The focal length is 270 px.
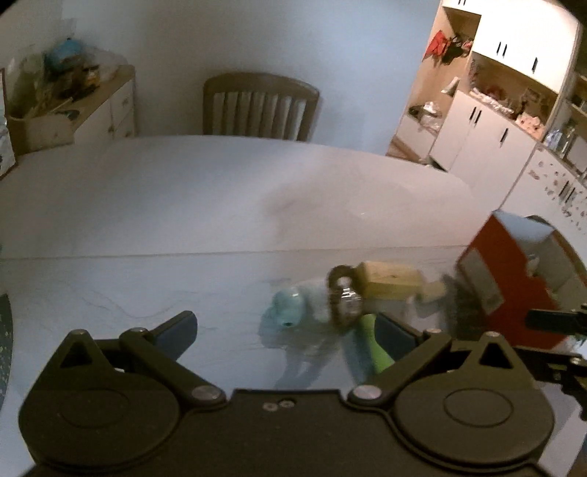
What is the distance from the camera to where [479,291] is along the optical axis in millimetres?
326

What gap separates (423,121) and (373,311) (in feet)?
9.434

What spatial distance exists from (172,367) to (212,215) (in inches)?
11.29

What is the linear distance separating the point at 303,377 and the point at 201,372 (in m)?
0.088

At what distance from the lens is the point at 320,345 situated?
0.812 feet

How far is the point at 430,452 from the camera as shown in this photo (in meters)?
0.037

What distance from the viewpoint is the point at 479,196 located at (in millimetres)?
1884

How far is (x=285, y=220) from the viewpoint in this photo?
36.0 cm

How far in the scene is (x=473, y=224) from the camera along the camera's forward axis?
1.590 feet

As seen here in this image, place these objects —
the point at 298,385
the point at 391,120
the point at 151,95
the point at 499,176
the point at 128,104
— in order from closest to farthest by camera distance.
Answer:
the point at 298,385
the point at 128,104
the point at 151,95
the point at 391,120
the point at 499,176

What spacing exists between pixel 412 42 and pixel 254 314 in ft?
4.503

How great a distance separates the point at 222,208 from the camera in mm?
351

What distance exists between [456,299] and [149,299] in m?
0.377

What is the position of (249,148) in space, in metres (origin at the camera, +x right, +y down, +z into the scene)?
(-0.073, -0.189, 0.478)

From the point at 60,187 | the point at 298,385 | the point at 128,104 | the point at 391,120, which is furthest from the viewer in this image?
the point at 391,120

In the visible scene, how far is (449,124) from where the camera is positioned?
206.7cm

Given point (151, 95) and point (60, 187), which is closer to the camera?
point (60, 187)

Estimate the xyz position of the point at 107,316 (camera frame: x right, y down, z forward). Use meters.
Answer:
(-0.175, 0.063, 0.216)

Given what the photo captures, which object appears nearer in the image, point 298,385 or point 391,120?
point 298,385

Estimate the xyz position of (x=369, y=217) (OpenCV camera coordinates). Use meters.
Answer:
(0.124, -0.052, 0.406)

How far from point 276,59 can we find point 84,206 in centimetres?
96.6

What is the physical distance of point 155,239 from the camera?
11.56 inches

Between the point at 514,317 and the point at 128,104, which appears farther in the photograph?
the point at 128,104
